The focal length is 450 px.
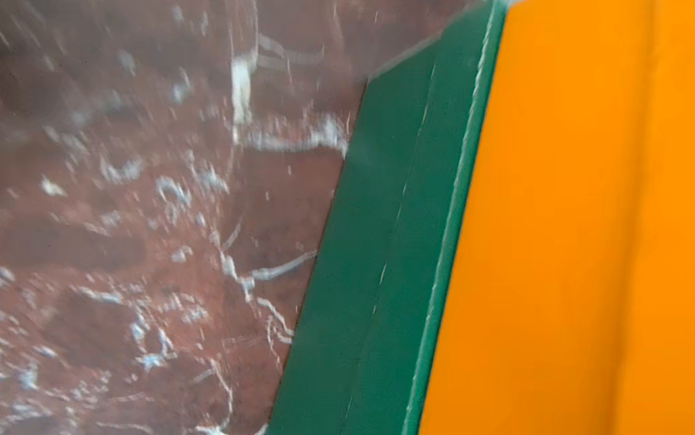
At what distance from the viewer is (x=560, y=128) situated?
167mm

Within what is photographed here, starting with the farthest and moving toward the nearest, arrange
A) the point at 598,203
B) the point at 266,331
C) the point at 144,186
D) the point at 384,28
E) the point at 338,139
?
the point at 384,28, the point at 338,139, the point at 266,331, the point at 144,186, the point at 598,203

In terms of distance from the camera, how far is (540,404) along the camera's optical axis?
13.5cm

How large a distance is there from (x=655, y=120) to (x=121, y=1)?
250 mm

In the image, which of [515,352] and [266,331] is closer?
[515,352]

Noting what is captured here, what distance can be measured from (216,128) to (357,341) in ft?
0.45

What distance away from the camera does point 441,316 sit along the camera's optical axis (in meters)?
0.18

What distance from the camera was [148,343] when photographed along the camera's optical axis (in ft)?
0.79

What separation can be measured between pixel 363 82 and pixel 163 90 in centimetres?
12.8

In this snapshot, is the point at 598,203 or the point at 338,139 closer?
the point at 598,203

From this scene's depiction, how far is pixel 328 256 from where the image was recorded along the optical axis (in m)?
0.28

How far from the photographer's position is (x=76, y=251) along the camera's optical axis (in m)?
0.23

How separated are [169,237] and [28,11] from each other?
109 mm

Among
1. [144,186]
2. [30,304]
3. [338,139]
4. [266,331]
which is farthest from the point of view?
[338,139]

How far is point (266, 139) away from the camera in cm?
28.3

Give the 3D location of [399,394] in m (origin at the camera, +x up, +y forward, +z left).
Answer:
(-0.067, 0.180, -0.022)

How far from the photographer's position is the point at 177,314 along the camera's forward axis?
24.9cm

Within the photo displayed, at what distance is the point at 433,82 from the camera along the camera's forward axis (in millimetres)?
248

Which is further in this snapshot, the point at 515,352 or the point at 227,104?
the point at 227,104

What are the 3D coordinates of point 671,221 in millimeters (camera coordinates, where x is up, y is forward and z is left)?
(-1, 118, -94)

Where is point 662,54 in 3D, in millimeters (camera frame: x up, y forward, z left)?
(51, 138, -105)

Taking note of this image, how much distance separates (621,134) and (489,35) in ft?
0.32

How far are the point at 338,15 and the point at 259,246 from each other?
6.22 inches
